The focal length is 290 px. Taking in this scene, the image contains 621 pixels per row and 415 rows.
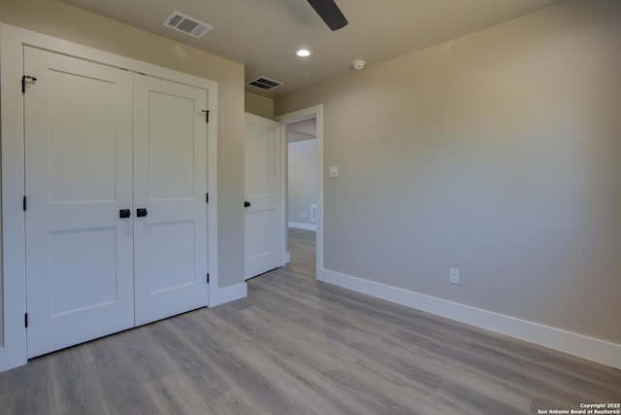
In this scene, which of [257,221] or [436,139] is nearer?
[436,139]

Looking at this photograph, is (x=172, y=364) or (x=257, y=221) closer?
(x=172, y=364)

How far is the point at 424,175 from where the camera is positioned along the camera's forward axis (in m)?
2.78

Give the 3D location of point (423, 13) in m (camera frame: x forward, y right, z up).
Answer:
(2.16, 0.83, 1.43)

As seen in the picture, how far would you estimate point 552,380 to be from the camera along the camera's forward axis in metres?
1.79

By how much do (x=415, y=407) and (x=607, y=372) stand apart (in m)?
1.37

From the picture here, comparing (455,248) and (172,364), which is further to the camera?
(455,248)

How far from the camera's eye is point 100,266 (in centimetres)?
225

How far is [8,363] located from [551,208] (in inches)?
151

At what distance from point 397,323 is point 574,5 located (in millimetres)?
2675

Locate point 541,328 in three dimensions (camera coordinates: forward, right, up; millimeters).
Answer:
(2195, 1734, -909)

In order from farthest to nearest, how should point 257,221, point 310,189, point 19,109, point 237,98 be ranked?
point 310,189 → point 257,221 → point 237,98 → point 19,109

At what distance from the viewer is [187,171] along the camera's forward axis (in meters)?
2.70

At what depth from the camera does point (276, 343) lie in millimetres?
2225

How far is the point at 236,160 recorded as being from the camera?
3.05 metres

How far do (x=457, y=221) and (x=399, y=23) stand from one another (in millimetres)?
1701

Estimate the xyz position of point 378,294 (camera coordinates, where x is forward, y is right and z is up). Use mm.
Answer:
(3150, 736, -939)

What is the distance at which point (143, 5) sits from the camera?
6.80 feet

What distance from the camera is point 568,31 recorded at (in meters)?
2.04

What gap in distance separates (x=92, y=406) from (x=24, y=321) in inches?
34.9

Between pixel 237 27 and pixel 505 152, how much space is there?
236cm

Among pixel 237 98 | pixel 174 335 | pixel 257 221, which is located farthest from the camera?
pixel 257 221

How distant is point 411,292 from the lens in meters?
2.90
